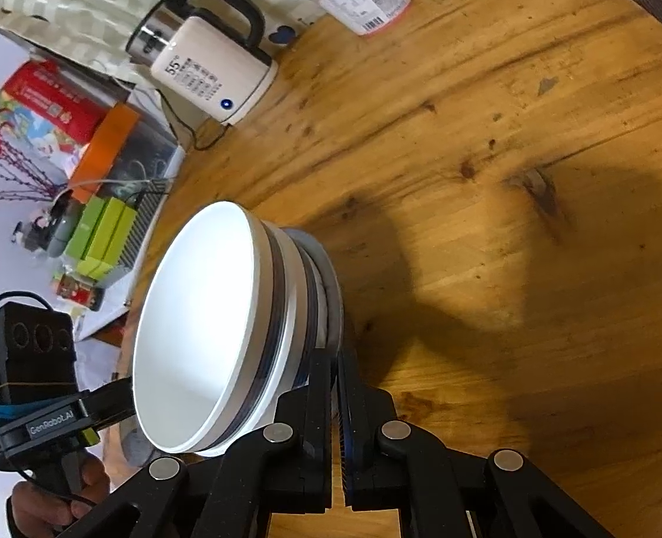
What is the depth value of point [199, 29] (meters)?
0.434 m
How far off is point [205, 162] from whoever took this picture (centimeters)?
57.6 cm
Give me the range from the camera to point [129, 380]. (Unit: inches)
7.2 in
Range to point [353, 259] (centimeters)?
23.1 cm
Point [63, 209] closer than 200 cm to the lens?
yes
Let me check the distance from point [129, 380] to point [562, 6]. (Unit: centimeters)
39.5 cm
